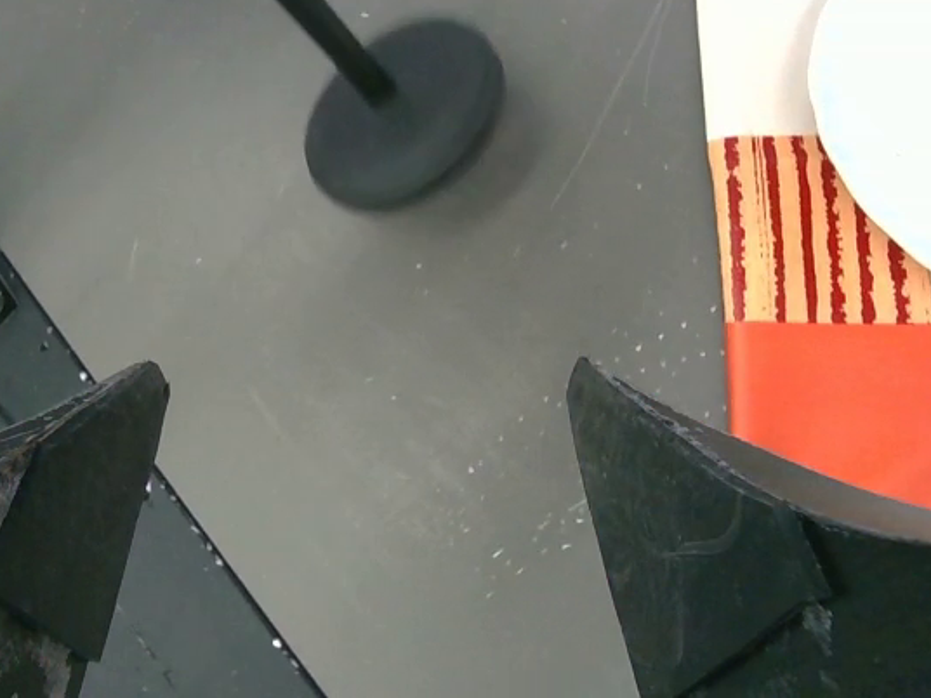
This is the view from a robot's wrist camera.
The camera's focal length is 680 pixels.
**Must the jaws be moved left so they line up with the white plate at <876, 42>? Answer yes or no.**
No

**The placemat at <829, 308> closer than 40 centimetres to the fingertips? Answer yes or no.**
Yes

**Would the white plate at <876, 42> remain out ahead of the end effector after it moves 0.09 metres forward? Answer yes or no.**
Yes

